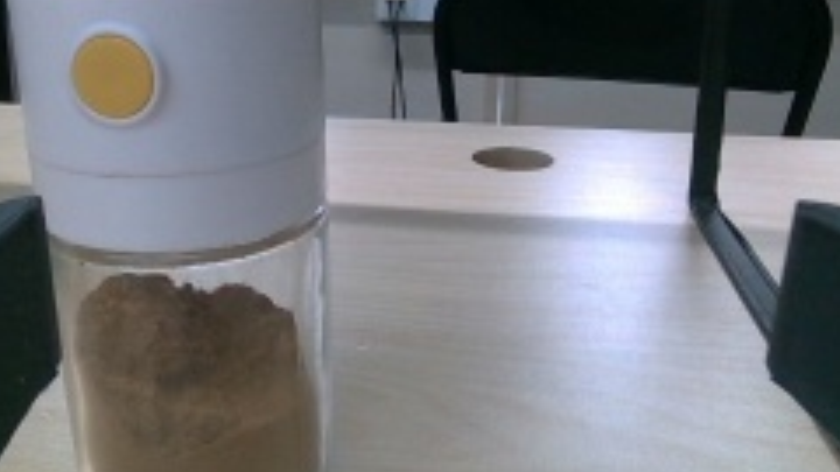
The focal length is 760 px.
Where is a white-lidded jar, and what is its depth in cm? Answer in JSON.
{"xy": [166, 47], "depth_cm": 12.5}
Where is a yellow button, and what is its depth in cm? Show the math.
Location: (113, 75)
Opposite edges: (71, 76), (155, 76)
Size in the image = 155 - 71 = 84 px
Real size ≈ 1.4 cm
Distance = focal length × real size / size in the image = 760 × 1.4 / 84 = 12.7 cm
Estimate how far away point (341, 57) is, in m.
1.60
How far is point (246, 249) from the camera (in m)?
0.14
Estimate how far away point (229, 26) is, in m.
0.13
